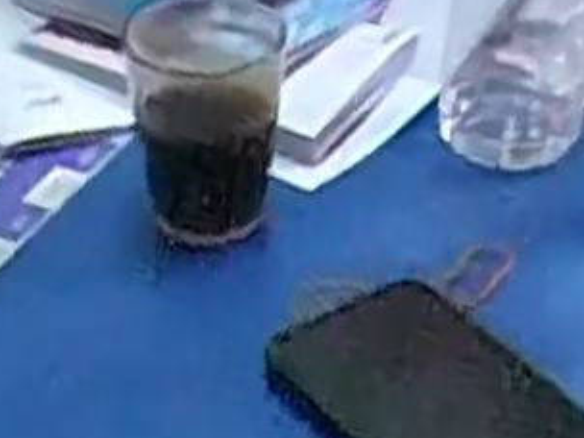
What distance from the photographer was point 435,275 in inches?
23.84

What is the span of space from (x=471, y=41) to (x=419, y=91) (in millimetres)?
39

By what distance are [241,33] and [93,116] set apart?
0.109 meters

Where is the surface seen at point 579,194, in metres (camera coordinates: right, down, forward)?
(0.125, -0.011, 0.656)

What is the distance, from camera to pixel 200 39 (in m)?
0.625

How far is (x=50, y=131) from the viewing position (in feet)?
2.255

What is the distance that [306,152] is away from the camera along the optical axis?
26.72 inches

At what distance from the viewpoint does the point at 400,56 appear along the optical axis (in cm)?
72.4

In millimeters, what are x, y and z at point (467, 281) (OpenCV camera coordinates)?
(70, 25, 601)

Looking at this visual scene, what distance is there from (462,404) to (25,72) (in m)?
0.311

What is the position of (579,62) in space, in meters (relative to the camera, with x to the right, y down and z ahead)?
(0.131, -0.072, 0.688)

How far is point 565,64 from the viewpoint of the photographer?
2.246ft

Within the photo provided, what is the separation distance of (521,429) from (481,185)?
16.9cm

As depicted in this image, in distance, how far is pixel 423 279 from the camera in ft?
1.972

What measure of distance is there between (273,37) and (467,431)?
0.641ft

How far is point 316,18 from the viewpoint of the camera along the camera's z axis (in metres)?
0.721

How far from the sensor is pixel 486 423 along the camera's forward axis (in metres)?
0.517

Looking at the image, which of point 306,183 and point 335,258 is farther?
point 306,183

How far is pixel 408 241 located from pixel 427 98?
0.108m
